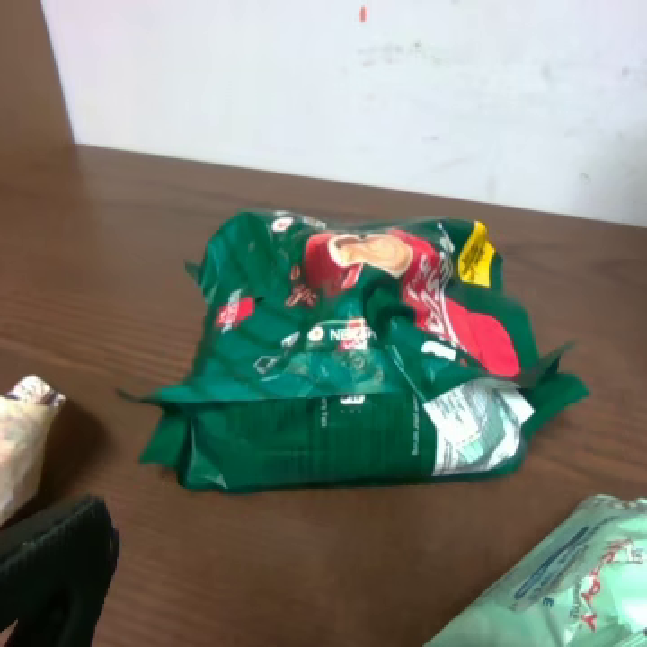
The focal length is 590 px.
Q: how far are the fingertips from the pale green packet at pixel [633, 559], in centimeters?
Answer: Something like 15.8 cm.
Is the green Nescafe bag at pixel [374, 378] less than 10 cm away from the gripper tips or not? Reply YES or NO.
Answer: NO
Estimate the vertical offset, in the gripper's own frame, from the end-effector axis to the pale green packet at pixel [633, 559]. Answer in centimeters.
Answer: The gripper should go 10.1 cm down.
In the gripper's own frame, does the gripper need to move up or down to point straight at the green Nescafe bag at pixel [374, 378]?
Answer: Go down.
